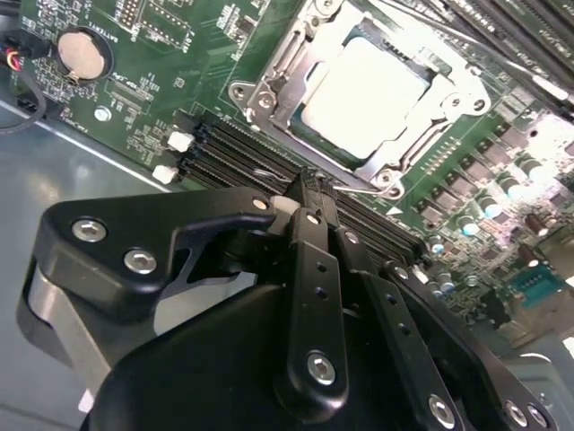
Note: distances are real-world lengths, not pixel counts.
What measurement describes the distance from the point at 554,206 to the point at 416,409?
176 mm

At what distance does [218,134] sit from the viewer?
0.568 ft

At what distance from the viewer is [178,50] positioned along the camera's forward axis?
0.16 m

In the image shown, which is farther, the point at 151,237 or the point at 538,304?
the point at 538,304

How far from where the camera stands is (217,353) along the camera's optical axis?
0.06 metres

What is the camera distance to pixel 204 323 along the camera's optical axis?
6.9cm

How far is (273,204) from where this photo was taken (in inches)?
4.91

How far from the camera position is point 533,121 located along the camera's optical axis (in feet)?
0.53

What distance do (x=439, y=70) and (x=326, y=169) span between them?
0.07 metres

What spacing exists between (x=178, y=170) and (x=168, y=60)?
50 mm

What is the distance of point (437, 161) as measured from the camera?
177 millimetres

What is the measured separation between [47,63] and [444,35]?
0.579ft

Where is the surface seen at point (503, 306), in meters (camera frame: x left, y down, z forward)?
(-0.130, 0.055, 0.211)

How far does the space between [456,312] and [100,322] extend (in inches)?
9.14

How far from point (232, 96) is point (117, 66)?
0.05m

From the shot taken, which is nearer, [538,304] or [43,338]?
[43,338]

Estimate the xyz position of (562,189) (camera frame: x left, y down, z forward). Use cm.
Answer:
(-14.2, -1.3, 18.1)

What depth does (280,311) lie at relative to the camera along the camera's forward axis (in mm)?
79

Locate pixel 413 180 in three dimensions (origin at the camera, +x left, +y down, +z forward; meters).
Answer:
(-0.066, -0.017, 0.184)

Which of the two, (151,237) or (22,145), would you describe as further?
(22,145)

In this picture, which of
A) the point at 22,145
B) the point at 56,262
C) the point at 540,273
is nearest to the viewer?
the point at 56,262

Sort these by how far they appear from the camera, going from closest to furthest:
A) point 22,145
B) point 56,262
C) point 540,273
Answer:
point 56,262 → point 22,145 → point 540,273

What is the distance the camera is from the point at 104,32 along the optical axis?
0.504 feet
